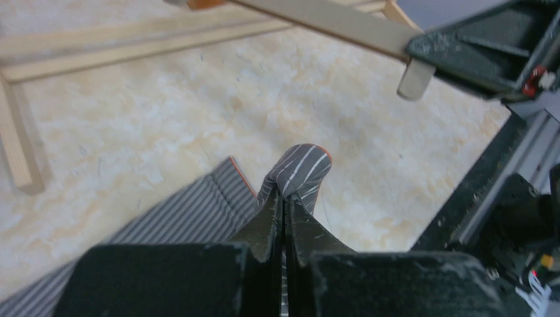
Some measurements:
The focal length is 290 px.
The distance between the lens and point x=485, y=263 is 352 millimeters.
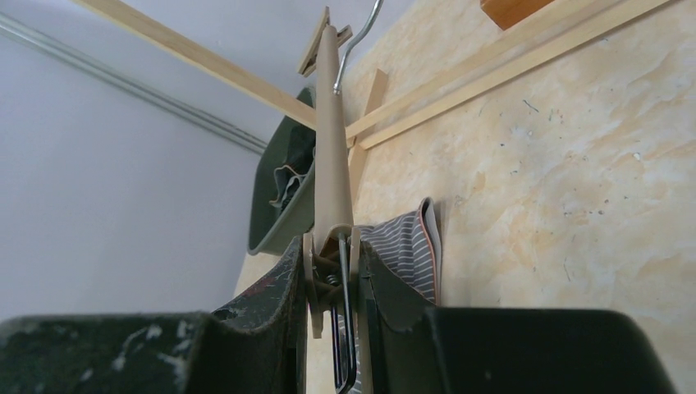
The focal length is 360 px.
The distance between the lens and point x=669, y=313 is 174 millimeters.
